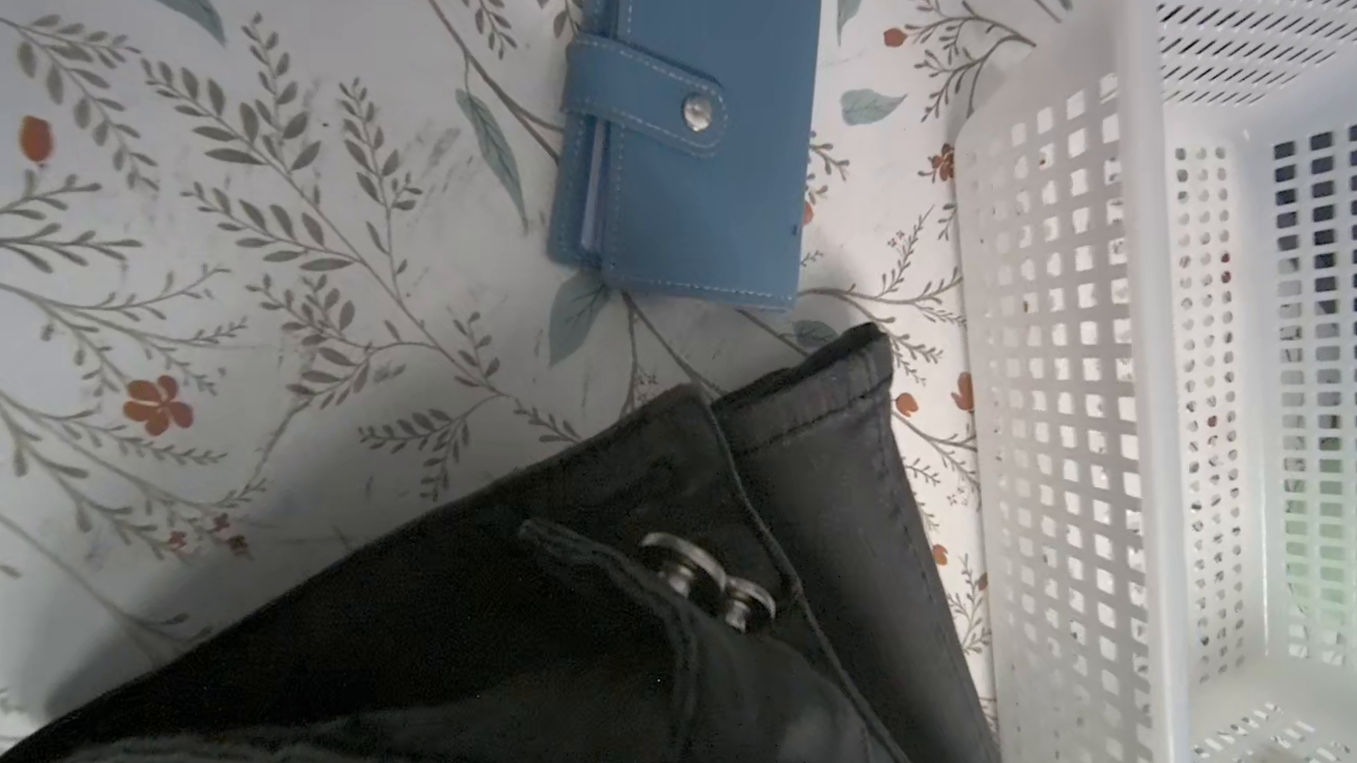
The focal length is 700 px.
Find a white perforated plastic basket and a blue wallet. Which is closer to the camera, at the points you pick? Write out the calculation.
White perforated plastic basket: pixel (1271, 172), depth ≈ 33.7 cm
Blue wallet: pixel (677, 215), depth ≈ 21.5 cm
Depths: 21.5 < 33.7
Closer to the camera: blue wallet
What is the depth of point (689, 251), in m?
0.217
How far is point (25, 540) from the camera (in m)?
0.170
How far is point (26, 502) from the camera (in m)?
0.170
